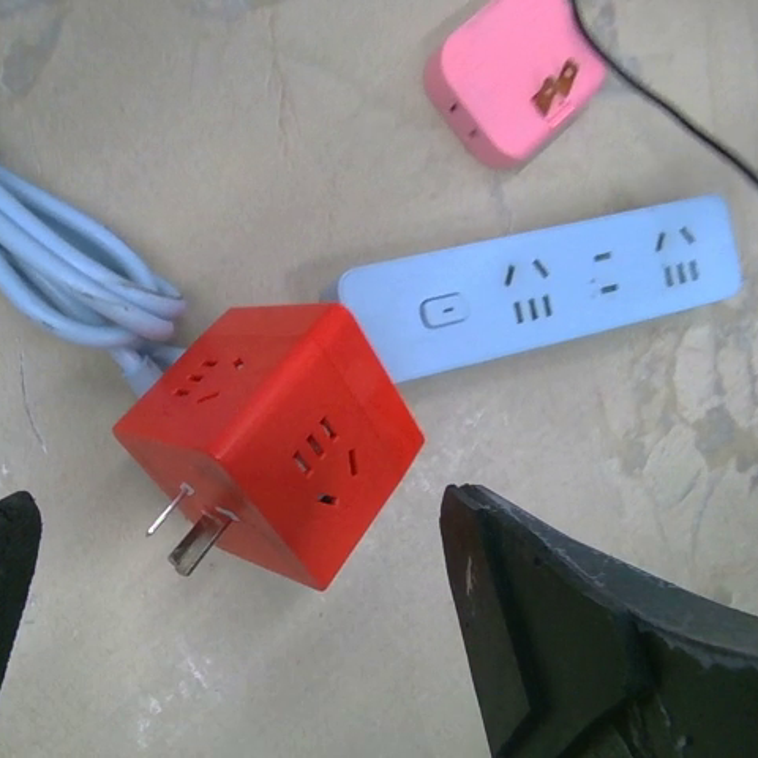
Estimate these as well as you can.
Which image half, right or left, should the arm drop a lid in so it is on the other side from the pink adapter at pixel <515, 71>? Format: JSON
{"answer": "left"}

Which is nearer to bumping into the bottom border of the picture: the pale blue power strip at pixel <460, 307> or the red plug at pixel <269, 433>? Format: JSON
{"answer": "the red plug"}

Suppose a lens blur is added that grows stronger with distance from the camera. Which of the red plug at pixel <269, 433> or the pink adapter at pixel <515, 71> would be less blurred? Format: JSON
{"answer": "the red plug"}

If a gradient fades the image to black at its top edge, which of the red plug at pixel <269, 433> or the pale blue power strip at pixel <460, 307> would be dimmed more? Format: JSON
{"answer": "the pale blue power strip"}

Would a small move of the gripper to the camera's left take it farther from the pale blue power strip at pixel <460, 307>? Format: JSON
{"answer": "yes"}

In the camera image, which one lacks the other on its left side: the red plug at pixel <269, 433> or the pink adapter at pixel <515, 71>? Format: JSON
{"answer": "the red plug"}

